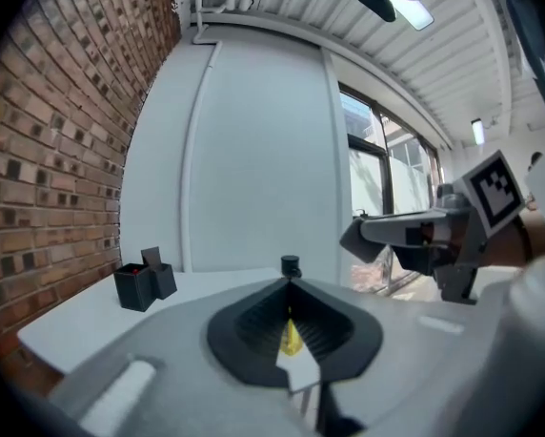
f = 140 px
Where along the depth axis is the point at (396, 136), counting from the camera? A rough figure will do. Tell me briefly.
The point at (396, 136) sits about 144 cm away.
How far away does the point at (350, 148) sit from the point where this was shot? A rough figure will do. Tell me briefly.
Looks like 119 cm.
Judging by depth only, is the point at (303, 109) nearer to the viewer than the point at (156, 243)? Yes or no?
No.
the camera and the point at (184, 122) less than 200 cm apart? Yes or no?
Yes.
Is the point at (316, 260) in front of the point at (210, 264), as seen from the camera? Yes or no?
No.
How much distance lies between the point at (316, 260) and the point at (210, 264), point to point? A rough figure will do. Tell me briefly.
Straight line: 60 cm.
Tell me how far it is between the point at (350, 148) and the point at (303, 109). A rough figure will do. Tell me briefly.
Somewhere around 70 cm.
